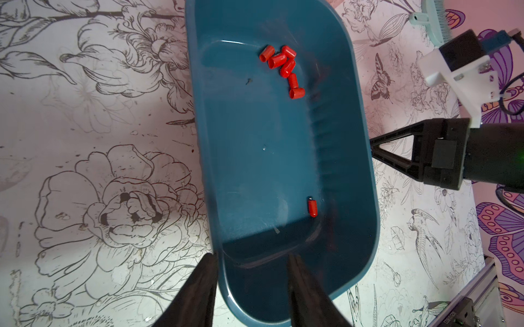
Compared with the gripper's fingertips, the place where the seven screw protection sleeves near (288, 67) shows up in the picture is higher.
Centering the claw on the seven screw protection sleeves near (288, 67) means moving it 1.6 inches to the right and 3.2 inches up.
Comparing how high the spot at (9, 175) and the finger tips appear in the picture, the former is higher.
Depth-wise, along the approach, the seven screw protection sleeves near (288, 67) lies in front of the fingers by 6.7 inches.
